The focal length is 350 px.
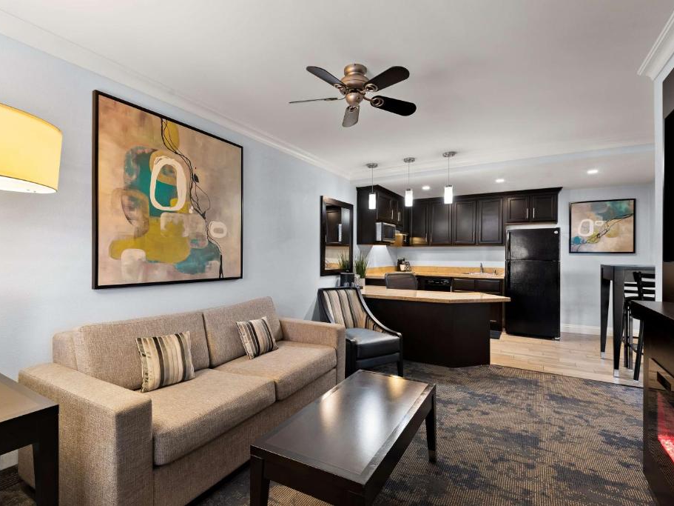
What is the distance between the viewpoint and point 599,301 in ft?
18.2

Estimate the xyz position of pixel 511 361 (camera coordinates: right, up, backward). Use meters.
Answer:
(2.04, -1.27, -4.14)

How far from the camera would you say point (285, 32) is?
1964mm

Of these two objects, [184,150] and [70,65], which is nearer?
[70,65]

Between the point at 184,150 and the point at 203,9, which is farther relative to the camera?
the point at 184,150

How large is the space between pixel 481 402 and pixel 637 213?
447 centimetres

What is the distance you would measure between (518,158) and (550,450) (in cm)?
311

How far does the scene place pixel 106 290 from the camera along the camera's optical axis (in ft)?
7.58

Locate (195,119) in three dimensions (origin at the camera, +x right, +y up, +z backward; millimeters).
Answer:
(-1164, 1097, -2925)

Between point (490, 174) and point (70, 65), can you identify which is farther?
point (490, 174)

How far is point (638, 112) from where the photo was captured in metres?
2.97

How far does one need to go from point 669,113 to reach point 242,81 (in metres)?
2.61

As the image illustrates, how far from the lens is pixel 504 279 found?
18.9 ft

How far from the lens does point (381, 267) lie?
6576 millimetres

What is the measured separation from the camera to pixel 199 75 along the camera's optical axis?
8.09ft

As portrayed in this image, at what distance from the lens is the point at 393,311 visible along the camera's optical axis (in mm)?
4279

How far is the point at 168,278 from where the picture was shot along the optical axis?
8.73ft

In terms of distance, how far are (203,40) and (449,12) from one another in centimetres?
136

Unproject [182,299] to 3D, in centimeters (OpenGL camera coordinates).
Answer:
(-122, -37, -280)

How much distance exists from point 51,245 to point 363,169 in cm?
375

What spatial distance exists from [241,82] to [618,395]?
13.4 feet

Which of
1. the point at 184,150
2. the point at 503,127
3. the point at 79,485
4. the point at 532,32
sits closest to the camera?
the point at 79,485

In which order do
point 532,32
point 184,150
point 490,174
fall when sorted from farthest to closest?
point 490,174 > point 184,150 > point 532,32
